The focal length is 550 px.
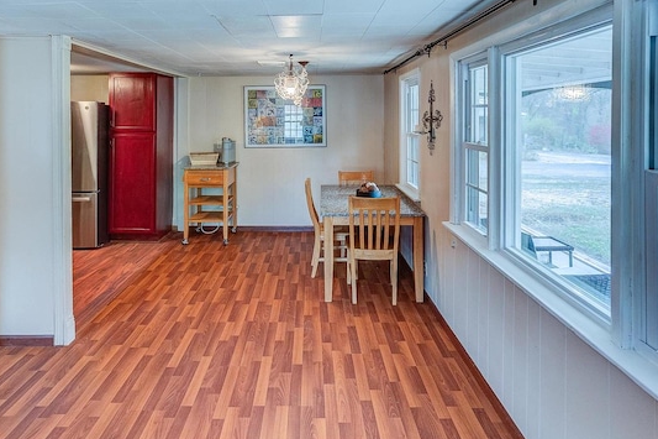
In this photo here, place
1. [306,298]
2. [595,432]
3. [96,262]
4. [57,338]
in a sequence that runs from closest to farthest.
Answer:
[595,432] → [57,338] → [306,298] → [96,262]

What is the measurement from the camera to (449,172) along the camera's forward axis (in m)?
3.84

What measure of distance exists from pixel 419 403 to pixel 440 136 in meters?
2.09

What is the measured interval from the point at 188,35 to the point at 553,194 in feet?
8.85

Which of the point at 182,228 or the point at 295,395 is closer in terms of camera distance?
the point at 295,395

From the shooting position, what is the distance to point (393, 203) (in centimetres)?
432

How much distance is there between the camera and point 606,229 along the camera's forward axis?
6.54ft

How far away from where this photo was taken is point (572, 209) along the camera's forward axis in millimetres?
2314

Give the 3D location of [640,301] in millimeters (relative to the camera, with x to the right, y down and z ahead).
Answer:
(950, 249, 1681)

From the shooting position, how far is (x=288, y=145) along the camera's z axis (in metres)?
7.62

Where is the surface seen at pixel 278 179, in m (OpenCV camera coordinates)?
(-0.71, -0.56, 7.65)

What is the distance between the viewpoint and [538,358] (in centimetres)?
231

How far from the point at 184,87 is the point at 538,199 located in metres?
5.82

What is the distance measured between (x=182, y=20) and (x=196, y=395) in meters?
2.18

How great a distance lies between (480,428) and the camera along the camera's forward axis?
2.62 m

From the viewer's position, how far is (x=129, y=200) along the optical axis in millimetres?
6853

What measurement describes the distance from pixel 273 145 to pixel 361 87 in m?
1.45

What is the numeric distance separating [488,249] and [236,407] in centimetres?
162

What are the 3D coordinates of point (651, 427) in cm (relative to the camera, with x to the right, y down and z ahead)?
(89, 57, 152)

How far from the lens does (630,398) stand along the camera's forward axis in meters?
1.62

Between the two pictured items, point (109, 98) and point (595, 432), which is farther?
point (109, 98)

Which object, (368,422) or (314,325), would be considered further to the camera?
(314,325)

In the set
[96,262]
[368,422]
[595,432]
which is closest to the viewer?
[595,432]
